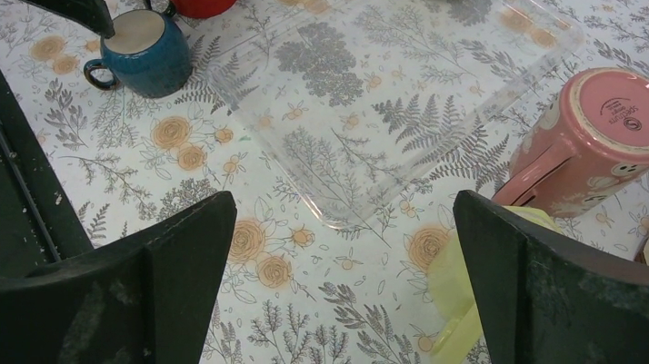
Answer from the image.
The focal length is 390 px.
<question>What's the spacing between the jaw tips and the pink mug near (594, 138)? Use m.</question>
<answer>0.214</answer>
